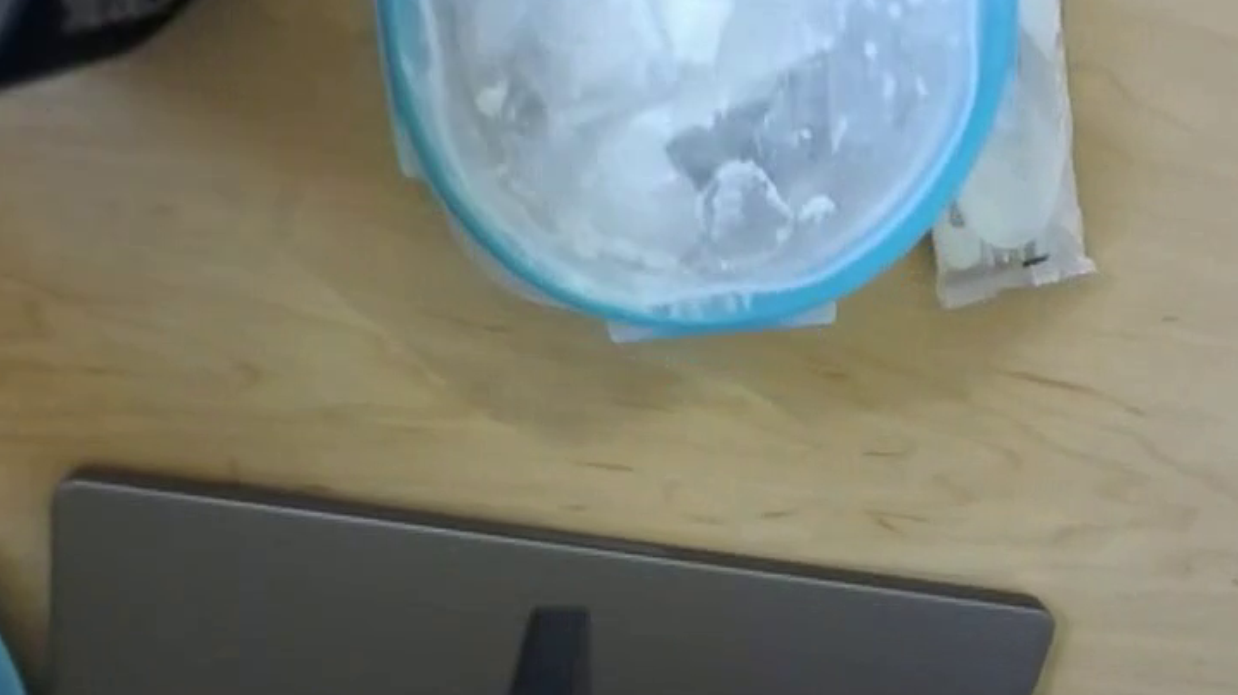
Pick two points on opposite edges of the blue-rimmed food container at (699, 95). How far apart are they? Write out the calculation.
Real size ≈ 15.2 cm
Edge pixels: (393, 114), (996, 114)
Size in pixels = 996 − 393 = 603 px
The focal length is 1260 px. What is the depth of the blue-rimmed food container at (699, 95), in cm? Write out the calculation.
Distance from the camera = focal length × real size ÷ size in pixels = 1260 × 15.2 ÷ 603 = 31.8 cm
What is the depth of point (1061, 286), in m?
0.440
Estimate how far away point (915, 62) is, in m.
0.325
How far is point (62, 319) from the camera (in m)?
0.411
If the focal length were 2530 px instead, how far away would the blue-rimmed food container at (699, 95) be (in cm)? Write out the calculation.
Distance from the camera = focal length × real size ÷ size in pixels = 2530 × 15.2 ÷ 603 = 63.8 cm
